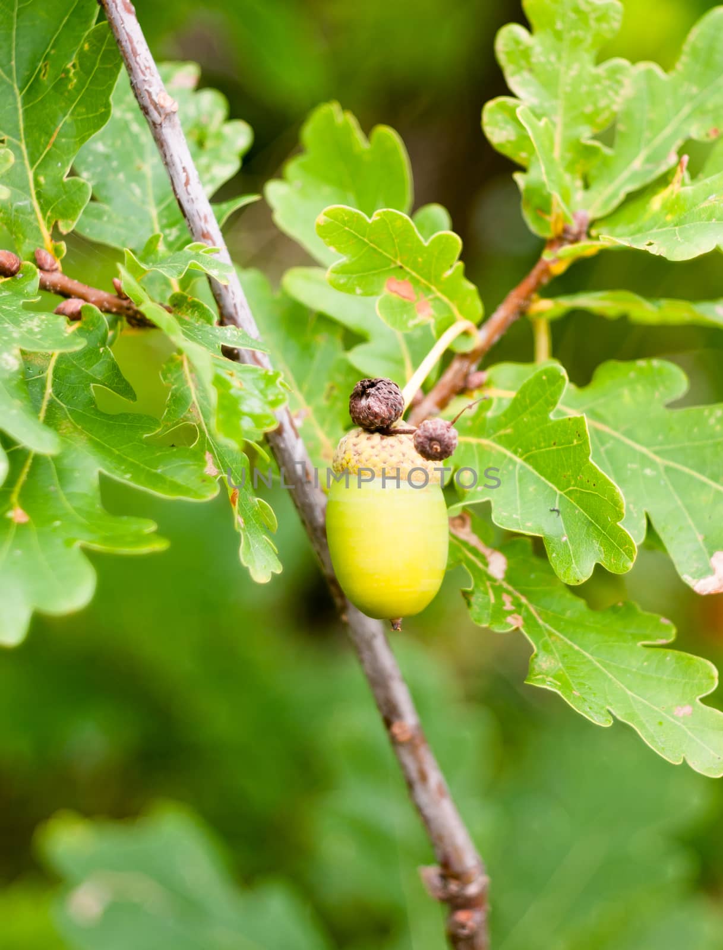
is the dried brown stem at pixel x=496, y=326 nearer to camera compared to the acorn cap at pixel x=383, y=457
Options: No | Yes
No
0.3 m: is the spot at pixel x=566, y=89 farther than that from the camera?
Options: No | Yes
No
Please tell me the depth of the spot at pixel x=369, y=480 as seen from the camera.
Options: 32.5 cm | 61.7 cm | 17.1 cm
17.1 cm
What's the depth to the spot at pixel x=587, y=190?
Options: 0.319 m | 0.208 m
0.208 m
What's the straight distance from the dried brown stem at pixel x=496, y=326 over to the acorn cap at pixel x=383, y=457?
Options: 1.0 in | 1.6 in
1.6 in
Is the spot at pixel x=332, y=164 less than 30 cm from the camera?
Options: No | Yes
Yes
